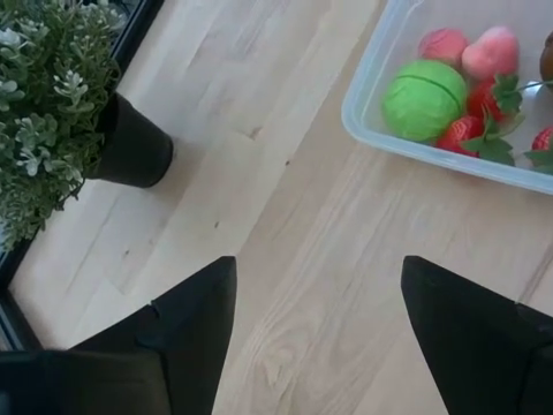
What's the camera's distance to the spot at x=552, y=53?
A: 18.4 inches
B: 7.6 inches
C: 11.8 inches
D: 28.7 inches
B: 7.6 inches
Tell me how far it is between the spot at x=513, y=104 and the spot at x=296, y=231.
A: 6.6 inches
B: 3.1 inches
A: 6.6 inches
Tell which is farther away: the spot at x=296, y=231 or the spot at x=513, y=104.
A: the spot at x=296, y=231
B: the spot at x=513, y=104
A: the spot at x=296, y=231
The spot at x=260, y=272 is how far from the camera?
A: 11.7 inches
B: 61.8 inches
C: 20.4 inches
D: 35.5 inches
A: 11.7 inches
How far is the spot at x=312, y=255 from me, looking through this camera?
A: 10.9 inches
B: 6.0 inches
A: 10.9 inches
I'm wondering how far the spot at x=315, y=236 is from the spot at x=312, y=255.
0.6 inches
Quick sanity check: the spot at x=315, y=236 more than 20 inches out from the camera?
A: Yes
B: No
B: No
